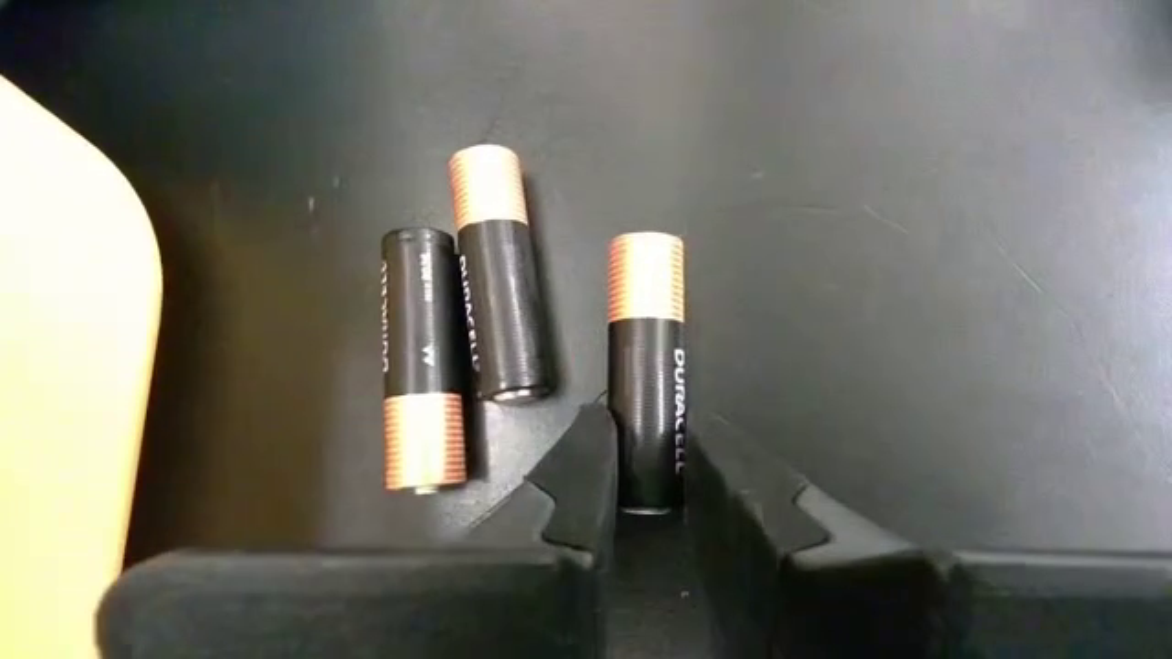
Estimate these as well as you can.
Q: Could you estimate how far the battery at (x=645, y=273) is from the camera?
A: approximately 4.0 in
Q: Find the true width of the battery at (x=645, y=273).
A: approximately 0.5 in
Q: Looking at this picture, how long is the battery at (x=645, y=273)?
A: approximately 1.8 in
